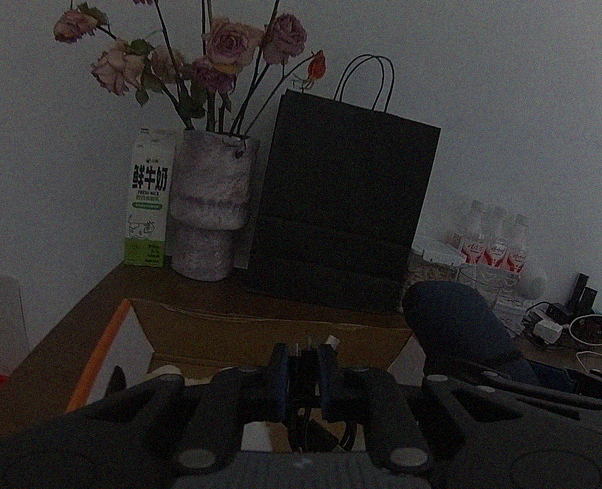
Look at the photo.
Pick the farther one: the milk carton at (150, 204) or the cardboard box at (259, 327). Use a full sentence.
Of the milk carton at (150, 204) and the cardboard box at (259, 327), the camera is farther from the milk carton.
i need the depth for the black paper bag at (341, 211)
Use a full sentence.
Seen from the camera, the black paper bag at (341, 211) lies at a depth of 56.4 centimeters.
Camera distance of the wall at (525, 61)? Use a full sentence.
The camera is separated from the wall at (525, 61) by 58.8 centimeters.
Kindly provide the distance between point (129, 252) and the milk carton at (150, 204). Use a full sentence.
The Euclidean distance from point (129, 252) to the milk carton at (150, 204) measures 9.2 centimeters.
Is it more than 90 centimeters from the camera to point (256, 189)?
no
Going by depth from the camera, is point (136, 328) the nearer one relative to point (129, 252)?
yes
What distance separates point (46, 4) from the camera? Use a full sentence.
The estimated depth of point (46, 4) from the camera is 50.5 centimeters.
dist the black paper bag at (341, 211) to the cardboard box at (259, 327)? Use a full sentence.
In the real scene, the black paper bag at (341, 211) and the cardboard box at (259, 327) are separated by 25.9 centimeters, point to point.
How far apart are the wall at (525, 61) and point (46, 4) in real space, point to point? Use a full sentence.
Going straight from the wall at (525, 61) to point (46, 4) covers 103.9 centimeters.
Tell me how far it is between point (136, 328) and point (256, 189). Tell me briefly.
Going straight from point (136, 328) to point (256, 189) covers 34.5 centimeters.
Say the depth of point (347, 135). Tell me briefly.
Point (347, 135) sits 54.0 centimeters from the camera.
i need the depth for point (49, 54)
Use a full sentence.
From the viewpoint of this photo, point (49, 54) is 54.6 centimeters away.
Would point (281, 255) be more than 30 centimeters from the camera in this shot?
yes
